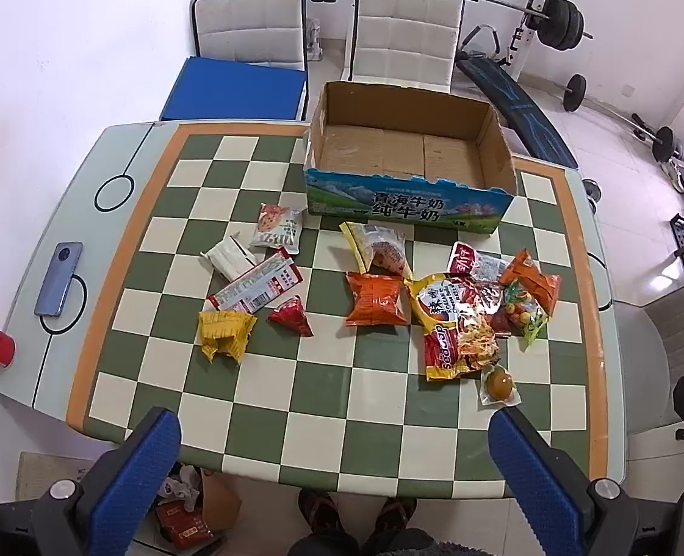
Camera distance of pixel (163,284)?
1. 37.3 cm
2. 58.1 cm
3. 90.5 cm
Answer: 2.
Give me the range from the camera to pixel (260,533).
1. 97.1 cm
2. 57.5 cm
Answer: 1.
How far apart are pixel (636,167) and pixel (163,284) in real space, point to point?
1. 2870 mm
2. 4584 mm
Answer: 1.
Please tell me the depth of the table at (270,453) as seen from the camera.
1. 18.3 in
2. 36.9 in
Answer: 1.
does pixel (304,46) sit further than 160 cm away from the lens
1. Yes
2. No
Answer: 2.
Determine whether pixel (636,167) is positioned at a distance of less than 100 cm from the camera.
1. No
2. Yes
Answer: 1.
